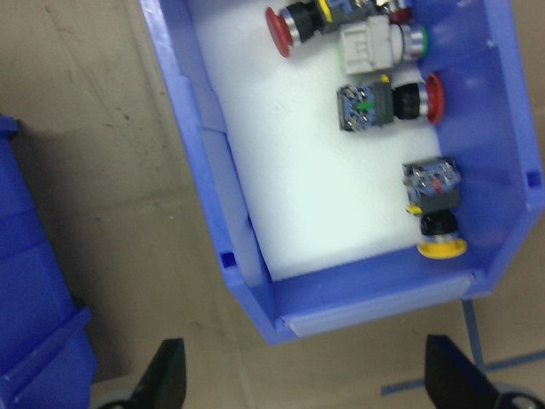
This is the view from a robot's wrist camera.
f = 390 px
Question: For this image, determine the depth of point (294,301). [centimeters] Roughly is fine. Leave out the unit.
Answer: 34

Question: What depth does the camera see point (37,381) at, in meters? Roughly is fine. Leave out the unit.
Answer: 0.30

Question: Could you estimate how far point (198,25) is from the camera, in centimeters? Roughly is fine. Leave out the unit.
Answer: 33

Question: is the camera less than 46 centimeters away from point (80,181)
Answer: yes

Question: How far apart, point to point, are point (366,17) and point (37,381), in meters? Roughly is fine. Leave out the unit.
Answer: 0.37

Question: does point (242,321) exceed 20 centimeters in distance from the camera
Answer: yes

